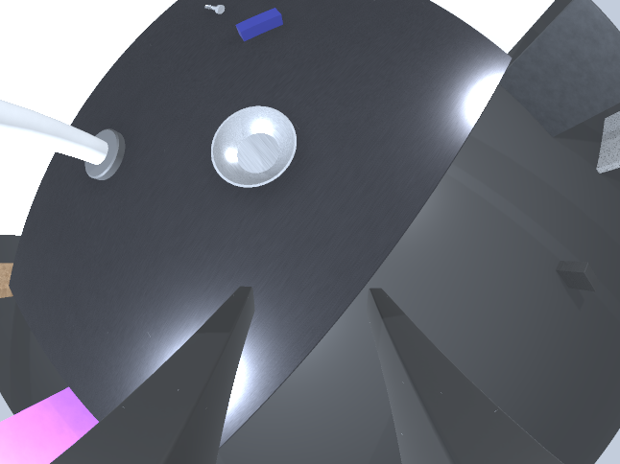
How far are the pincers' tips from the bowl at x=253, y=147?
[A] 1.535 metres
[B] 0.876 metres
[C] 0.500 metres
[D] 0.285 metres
[D] 0.285 metres
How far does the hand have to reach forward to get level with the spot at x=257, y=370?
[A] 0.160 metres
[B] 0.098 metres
[A] 0.160 metres
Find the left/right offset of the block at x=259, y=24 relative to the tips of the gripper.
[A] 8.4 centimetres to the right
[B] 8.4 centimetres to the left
[B] 8.4 centimetres to the left
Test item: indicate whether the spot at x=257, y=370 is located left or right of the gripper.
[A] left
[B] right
[A] left
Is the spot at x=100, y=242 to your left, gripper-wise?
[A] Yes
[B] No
[A] Yes
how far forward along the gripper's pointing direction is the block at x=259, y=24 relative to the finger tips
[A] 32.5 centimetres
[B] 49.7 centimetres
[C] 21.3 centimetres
[A] 32.5 centimetres
